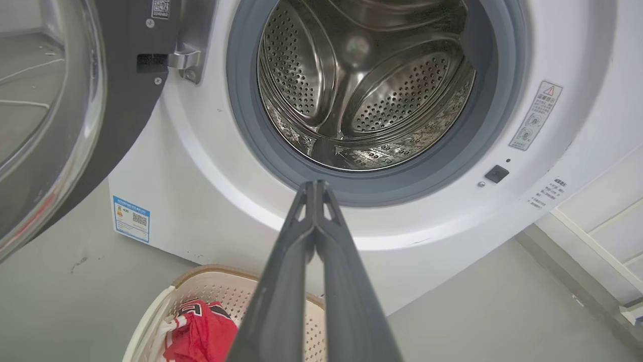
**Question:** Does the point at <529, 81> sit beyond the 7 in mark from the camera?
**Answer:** yes

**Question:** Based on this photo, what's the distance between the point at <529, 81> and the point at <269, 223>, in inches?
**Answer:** approximately 15.7 in

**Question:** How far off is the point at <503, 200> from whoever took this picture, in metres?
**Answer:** approximately 0.348 m

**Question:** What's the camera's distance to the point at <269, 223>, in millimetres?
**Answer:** approximately 421 mm

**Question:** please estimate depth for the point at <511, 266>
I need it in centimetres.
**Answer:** approximately 114.9 cm

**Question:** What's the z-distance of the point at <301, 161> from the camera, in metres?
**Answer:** approximately 0.427 m

